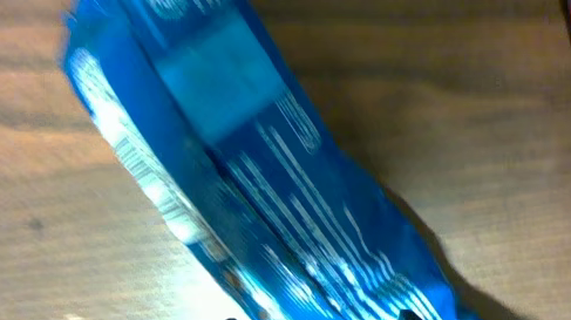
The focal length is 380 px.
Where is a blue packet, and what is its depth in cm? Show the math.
Position in the image: (284, 217)
Opposite edges: (220, 283), (366, 173)
Size in pixels = sqrt((366 - 220)^2 + (283 - 173)^2) = 183 px
Physical size ≈ 5.2 cm
Depth = focal length * physical size / size in pixels = 380 * 5.2 / 183 = 10.8 cm
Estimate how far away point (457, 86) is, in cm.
11.2
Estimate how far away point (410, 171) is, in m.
0.12
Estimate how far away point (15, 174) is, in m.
0.12
